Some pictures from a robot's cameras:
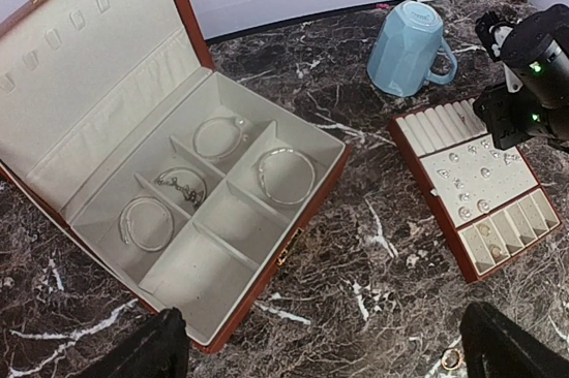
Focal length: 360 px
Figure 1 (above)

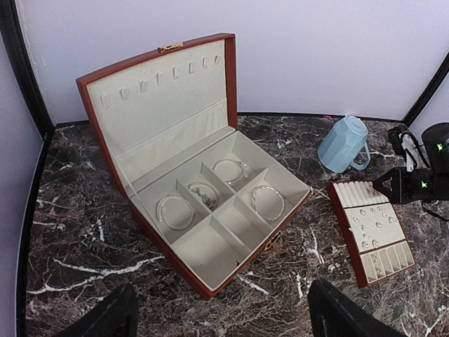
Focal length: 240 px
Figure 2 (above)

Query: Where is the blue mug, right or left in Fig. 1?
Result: right
